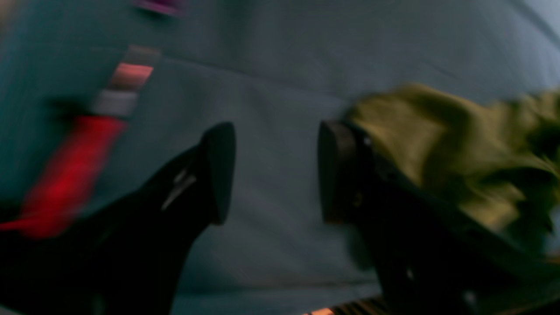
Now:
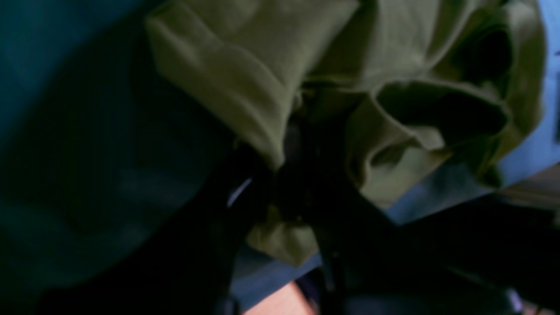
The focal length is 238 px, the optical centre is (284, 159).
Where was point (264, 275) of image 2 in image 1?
[325, 285]
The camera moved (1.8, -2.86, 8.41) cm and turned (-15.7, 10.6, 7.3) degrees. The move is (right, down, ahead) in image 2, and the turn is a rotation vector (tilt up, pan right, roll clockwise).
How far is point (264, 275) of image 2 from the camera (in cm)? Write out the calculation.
Same point in image 1: (325, 285)
Lens distortion: small
With the camera's turn undone = (325, 285) rotated by (15.7, -10.6, -7.3) degrees = (289, 206)
Parallax in y = 206 - 275 = -69 px
Pixels from centre = 206 - 159 = 47 px
Depth = (focal length * move down - pixels from centre * move ahead) / parallax = (238 * (-2.86) - 47 * 8.41) / (-69) = (-680.68 - 395.27) / (-69) = -1075.95 / (-69) = 15.6 cm
